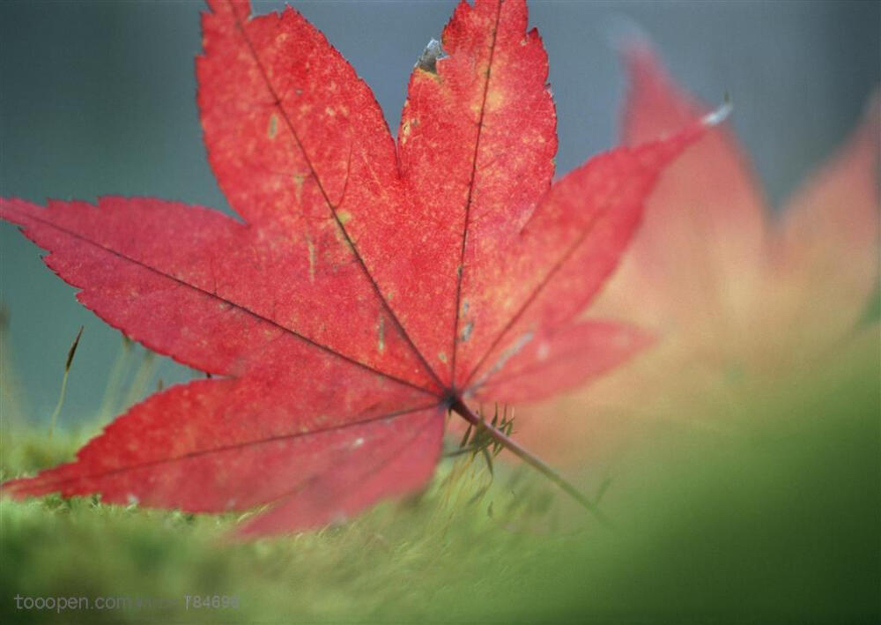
the small sprout near (64, 380) depth: 12.1 centimetres
distance camera to the leaf stem: 10.3 centimetres
measured distance the leaf stem near (529, 459) to the point at (386, 189): 2.9 centimetres
depth to the point at (520, 47): 10.9 centimetres
